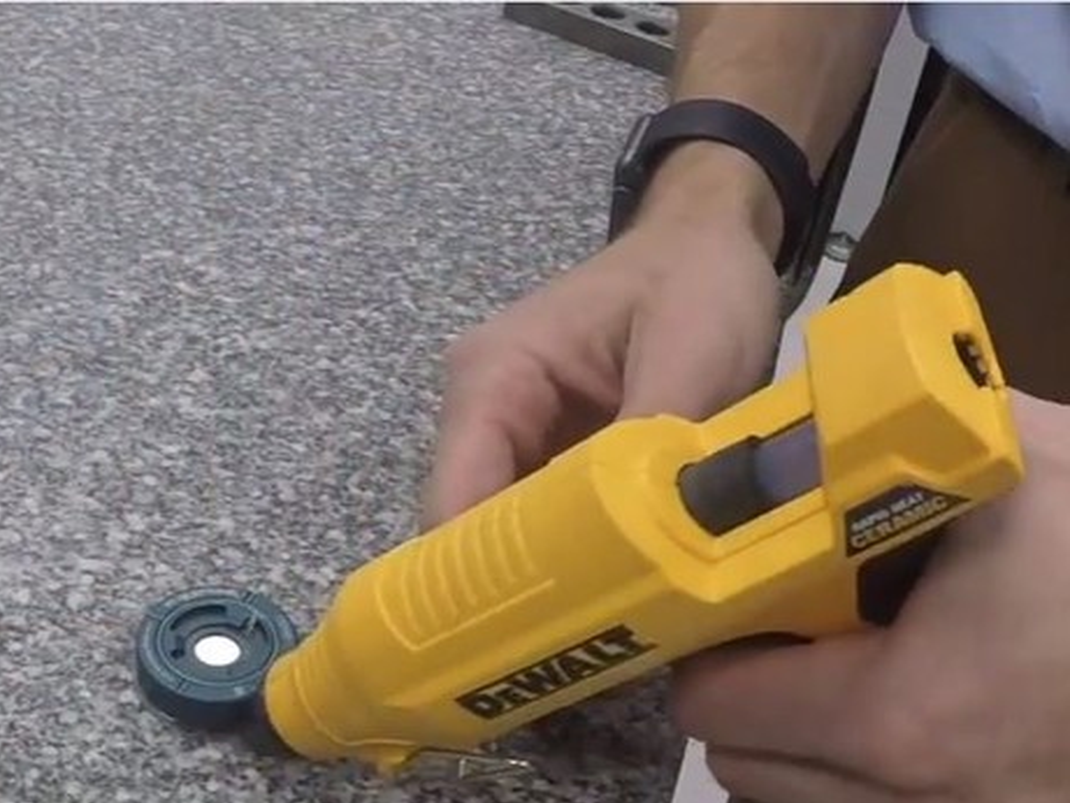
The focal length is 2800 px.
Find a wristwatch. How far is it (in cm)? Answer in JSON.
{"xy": [727, 133], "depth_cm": 92.7}
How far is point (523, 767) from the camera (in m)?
0.797
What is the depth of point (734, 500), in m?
0.674
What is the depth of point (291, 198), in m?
1.021
